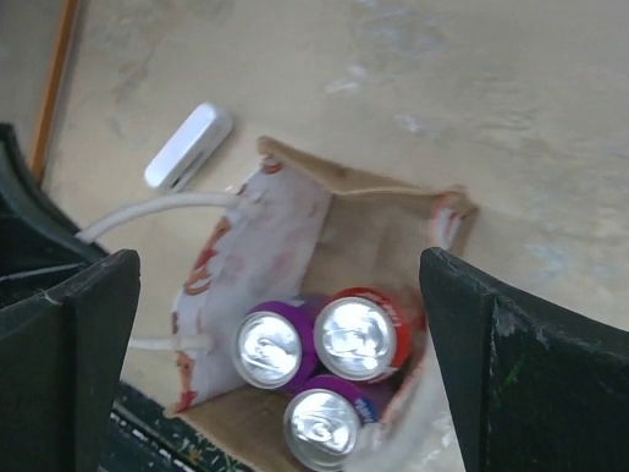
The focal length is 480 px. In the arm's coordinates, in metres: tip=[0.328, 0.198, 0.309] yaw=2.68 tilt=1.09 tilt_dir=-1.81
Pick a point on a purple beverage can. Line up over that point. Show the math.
Purple beverage can: at (272, 350)
Where the gripper would land: (415, 267)
Offset right in the picture ~ -0.085 m
Offset up in the picture ~ -0.058 m
Picture right, in the arm's axes = (cos(yaw), sin(yaw)) = (cos(2.68), sin(2.68)) = (-0.895, 0.445)
Picture up, in the arm's axes = (-sin(yaw), cos(yaw)) = (-0.445, -0.895)
Move = offset right * picture right + offset up * picture up = -0.085 * (-0.895, 0.445) + (-0.058) * (-0.445, -0.895) = (0.102, 0.014) m
New position = tip + move = (0.328, 0.198) + (0.102, 0.014) = (0.430, 0.212) m
Length of the move = sqrt(0.102**2 + 0.014**2) = 0.103 m
Lined up to begin with (within 0.02 m)? 0.103 >= 0.02, so no
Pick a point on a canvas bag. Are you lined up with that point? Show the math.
Canvas bag: at (332, 228)
Where the gripper would land: (415, 267)
Offset right in the picture ~ -0.074 m
Offset up in the picture ~ 0.038 m
Picture right, in the arm's axes = (cos(yaw), sin(yaw)) = (cos(2.68), sin(2.68)) = (-0.895, 0.445)
Picture up, in the arm's axes = (-sin(yaw), cos(yaw)) = (-0.445, -0.895)
Move = offset right * picture right + offset up * picture up = -0.074 * (-0.895, 0.445) + 0.038 * (-0.445, -0.895) = (0.049, -0.067) m
New position = tip + move = (0.328, 0.198) + (0.049, -0.067) = (0.377, 0.131) m
Length of the move = sqrt(0.049**2 + (-0.067)**2) = 0.083 m
Lined up (within 0.02 m)? 0.083 >= 0.02, so no
